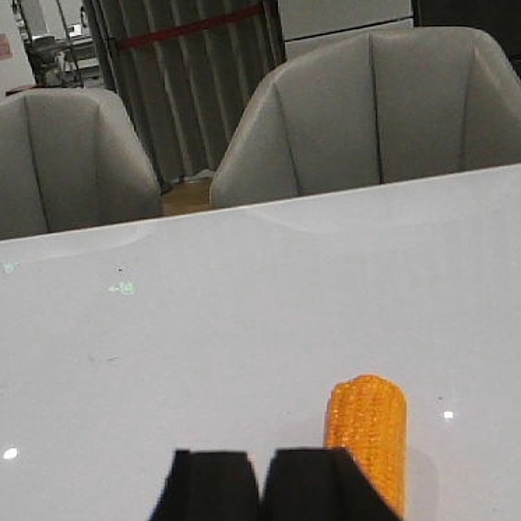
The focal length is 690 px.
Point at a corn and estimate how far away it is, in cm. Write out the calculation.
Location: (365, 407)
Edge pixels: (324, 444), (404, 445)
Size in the image = √((404 − 324)² + (445 − 444)²) = 80 px
True size ≈ 4.4 cm
Depth = focal length × true size ÷ size in the image = 690 × 4.4 ÷ 80 = 38.0 cm
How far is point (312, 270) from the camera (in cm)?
67.3
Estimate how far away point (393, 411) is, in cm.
38.4
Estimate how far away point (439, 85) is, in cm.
96.2
